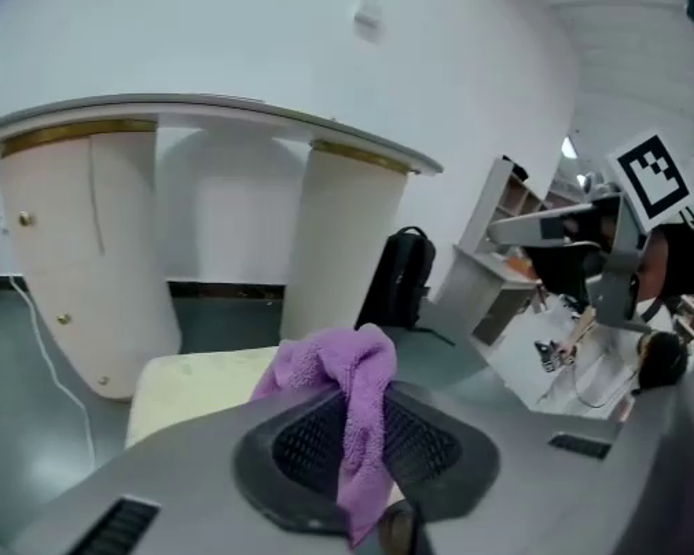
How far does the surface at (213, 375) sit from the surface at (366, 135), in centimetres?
43.8

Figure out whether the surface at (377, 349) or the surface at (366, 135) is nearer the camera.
surface at (377, 349)

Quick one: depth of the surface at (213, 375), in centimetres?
22.2

